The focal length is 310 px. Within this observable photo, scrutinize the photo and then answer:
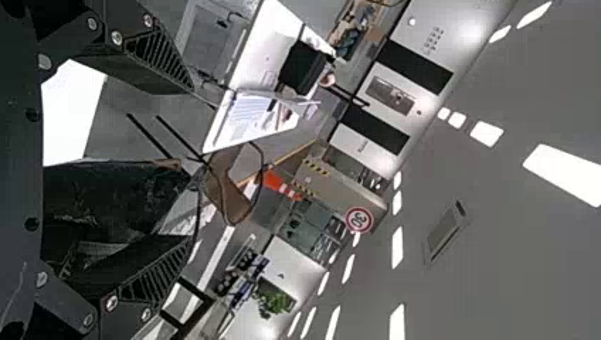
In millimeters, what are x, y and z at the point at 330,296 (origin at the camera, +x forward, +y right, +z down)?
(7852, 764, 3299)

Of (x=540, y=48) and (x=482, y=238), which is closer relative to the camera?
(x=482, y=238)

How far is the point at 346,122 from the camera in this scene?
8767 mm

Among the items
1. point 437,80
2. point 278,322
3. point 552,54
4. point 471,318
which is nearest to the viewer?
point 471,318

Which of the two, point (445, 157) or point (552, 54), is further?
point (445, 157)

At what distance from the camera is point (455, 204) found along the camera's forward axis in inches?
159.09

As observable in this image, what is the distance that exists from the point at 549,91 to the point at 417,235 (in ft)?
8.297

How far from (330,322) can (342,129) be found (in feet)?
16.422

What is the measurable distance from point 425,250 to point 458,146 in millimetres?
2170

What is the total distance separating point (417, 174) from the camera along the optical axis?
687.2 centimetres

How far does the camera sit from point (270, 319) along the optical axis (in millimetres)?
9162

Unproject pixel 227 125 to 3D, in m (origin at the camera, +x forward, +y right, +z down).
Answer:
(1.178, -0.283, -0.166)

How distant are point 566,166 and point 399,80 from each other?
6296mm

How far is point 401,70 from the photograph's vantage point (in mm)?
8243

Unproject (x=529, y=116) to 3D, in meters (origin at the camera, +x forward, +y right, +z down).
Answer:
(3.559, 2.671, -0.606)

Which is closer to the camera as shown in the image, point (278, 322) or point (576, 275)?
point (576, 275)

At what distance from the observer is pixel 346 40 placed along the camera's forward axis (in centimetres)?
477.8

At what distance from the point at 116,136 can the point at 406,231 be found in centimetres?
476.4

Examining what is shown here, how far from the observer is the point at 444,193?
4.698 m

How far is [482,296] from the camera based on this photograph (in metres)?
2.535

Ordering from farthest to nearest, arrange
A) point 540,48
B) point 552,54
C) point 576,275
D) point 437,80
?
1. point 437,80
2. point 540,48
3. point 552,54
4. point 576,275

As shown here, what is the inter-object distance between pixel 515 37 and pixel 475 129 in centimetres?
248.9

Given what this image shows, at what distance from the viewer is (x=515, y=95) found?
14.169 ft
